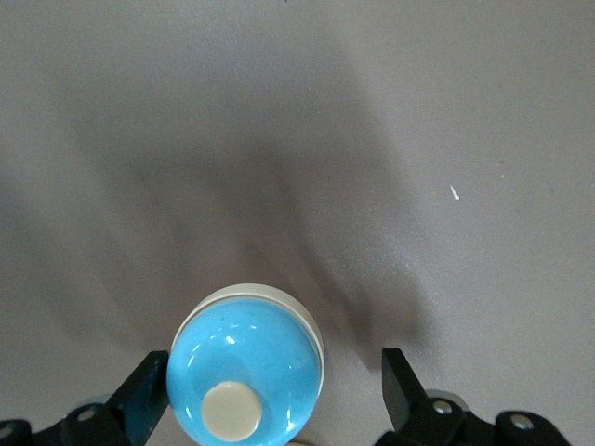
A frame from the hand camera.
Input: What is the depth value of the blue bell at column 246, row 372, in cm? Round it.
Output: 12 cm
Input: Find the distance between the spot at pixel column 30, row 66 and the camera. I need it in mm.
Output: 148 mm
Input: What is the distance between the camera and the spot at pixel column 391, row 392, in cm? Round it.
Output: 13 cm
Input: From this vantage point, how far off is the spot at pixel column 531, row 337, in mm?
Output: 153 mm
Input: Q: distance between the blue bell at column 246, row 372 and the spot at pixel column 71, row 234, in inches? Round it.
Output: 4 in
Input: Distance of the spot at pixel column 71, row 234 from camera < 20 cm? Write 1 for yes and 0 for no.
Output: 1
